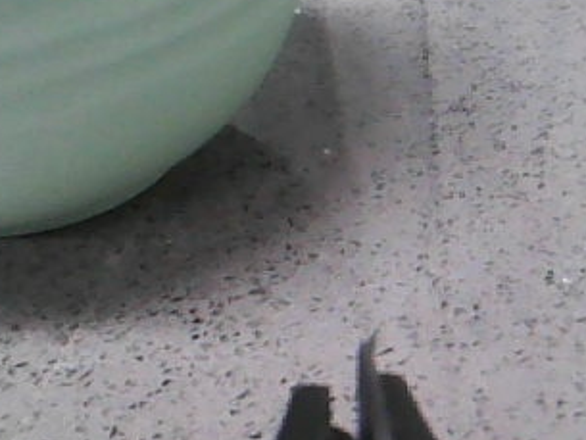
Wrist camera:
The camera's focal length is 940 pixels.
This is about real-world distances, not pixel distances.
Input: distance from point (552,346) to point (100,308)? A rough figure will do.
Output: 11cm.
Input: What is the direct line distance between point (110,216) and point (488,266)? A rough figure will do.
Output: 11cm.
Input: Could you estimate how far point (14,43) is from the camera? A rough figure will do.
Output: 19cm.
